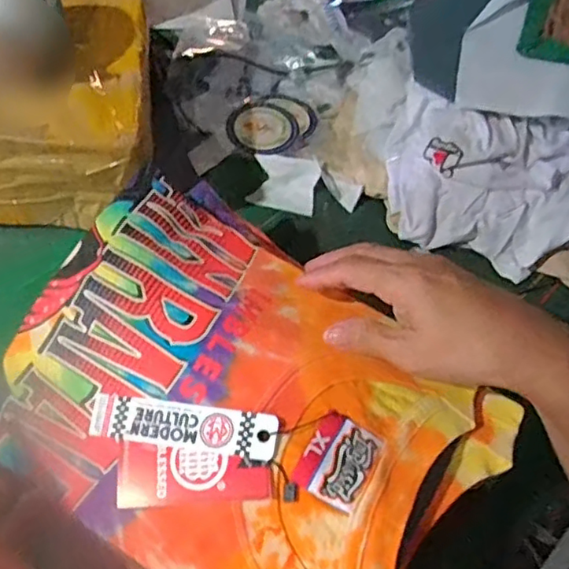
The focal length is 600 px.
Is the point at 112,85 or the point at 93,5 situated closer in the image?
the point at 112,85

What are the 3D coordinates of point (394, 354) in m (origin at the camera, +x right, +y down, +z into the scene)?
(0.062, 0.041, 0.342)

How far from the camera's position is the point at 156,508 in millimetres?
317

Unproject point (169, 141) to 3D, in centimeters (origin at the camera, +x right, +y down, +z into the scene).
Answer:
(-11.4, -13.6, 61.3)

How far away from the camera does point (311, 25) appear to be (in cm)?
75.6

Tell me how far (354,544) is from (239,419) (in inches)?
3.64

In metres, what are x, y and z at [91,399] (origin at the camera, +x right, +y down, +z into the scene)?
(-0.118, 0.071, 0.355)

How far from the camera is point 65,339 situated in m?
0.373

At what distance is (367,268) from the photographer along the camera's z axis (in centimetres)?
35.2

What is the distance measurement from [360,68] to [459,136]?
0.152 meters

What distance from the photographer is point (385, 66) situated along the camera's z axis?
65.2 centimetres

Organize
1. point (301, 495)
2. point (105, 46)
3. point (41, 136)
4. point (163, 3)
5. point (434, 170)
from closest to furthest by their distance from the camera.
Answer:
point (301, 495)
point (41, 136)
point (105, 46)
point (434, 170)
point (163, 3)

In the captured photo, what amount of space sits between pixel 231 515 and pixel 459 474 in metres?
0.141

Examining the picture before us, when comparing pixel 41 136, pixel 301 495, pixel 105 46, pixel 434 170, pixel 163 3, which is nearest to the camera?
pixel 301 495

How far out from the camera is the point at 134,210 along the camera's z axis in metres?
0.408

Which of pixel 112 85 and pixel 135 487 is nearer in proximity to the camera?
pixel 135 487

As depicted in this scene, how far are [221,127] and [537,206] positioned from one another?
0.313 m

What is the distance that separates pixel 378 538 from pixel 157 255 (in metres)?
0.219

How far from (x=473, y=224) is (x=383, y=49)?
0.217 m

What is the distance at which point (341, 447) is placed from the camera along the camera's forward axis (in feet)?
1.080

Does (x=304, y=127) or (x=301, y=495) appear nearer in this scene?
(x=301, y=495)

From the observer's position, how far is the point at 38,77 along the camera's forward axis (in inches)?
18.26

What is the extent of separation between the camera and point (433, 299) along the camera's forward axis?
0.330 meters
